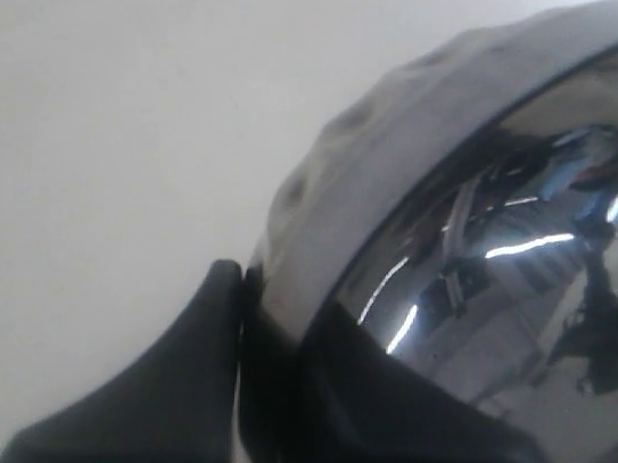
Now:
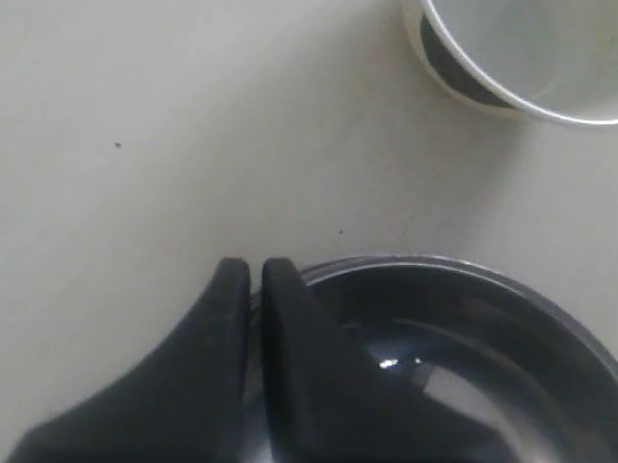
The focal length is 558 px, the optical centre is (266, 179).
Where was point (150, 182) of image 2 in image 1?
hidden
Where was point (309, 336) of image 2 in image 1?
on the gripper
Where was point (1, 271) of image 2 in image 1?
hidden
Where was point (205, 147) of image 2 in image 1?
hidden
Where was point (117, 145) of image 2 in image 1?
hidden
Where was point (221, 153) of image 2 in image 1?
hidden
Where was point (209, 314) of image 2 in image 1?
on the gripper
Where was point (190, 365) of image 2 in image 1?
on the gripper
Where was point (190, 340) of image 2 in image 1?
on the gripper
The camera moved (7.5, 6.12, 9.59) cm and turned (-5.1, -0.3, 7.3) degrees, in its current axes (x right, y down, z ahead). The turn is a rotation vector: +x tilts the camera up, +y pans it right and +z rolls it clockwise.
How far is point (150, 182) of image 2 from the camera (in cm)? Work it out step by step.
Same point in image 1: hidden, so can't triangulate
Depth ≈ 21.5 cm
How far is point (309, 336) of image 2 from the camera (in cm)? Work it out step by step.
Same point in image 1: it moves with the camera, so can't triangulate
Depth ≈ 8.3 cm
